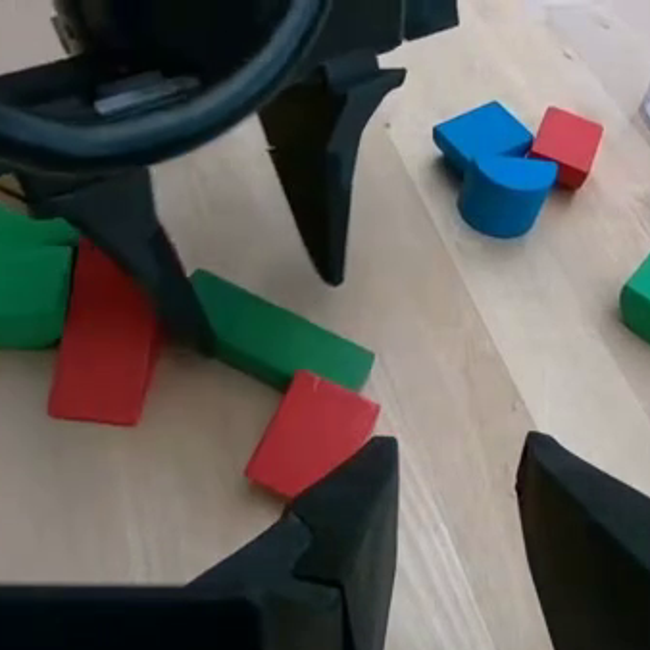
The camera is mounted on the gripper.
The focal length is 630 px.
Which is horizontally closer to the right edge of the image, the small red cube seen at x=566, y=143 or the chunky green block seen at x=0, y=283? -> the small red cube
Suppose the lens faces south horizontally: is the chunky green block seen at x=0, y=283 more to the east or west of the image centre? -> east
Suppose someone nudged the small red cube seen at x=566, y=143 closer to the gripper. In the camera's view, would it shift left or right? -> left
